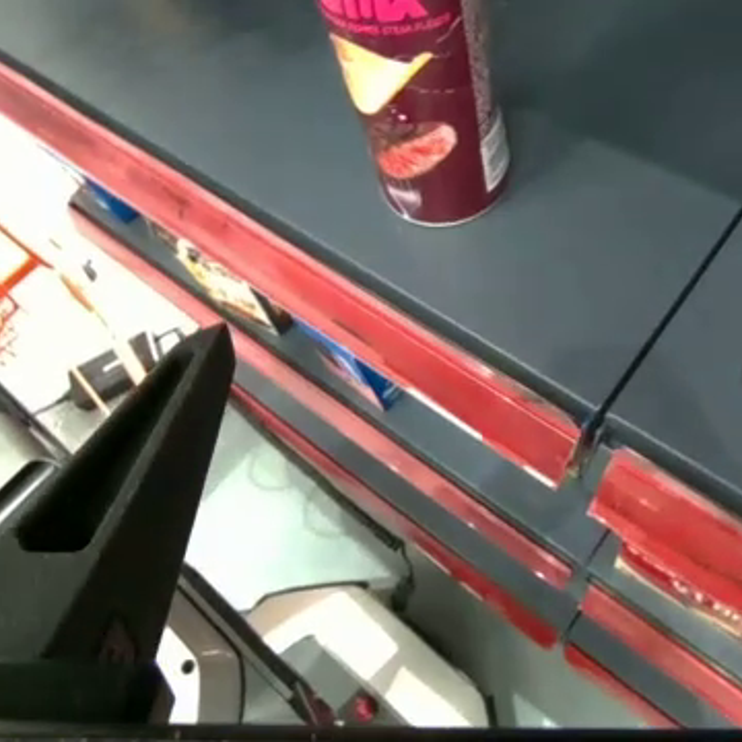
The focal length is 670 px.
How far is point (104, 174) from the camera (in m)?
0.42
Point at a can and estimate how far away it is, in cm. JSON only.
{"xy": [411, 42], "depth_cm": 24.2}
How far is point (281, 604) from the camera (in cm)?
112.9
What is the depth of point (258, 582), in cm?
127.6
